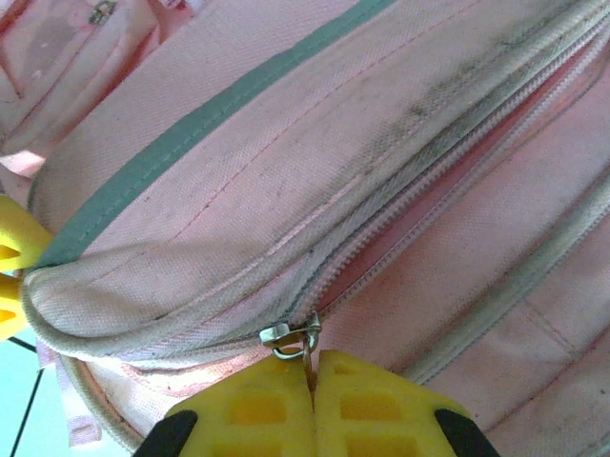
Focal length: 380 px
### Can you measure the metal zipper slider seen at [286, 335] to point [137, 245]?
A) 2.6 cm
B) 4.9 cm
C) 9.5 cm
B)

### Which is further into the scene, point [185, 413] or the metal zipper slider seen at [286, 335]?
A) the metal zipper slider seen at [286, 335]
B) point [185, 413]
A)

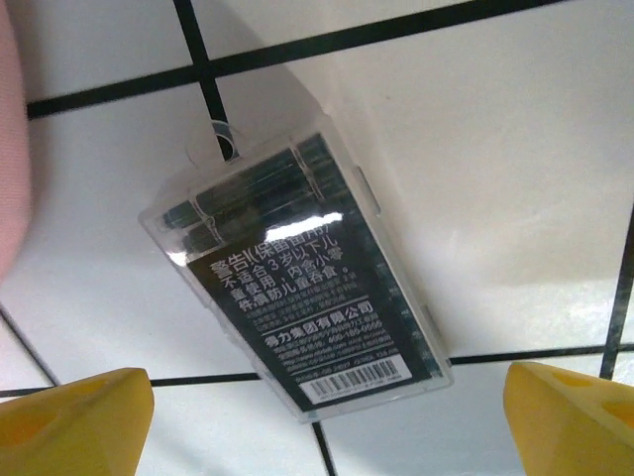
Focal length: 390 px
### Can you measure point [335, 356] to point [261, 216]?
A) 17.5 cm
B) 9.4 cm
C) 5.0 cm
C)

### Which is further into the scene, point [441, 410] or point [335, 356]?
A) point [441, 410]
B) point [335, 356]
A)

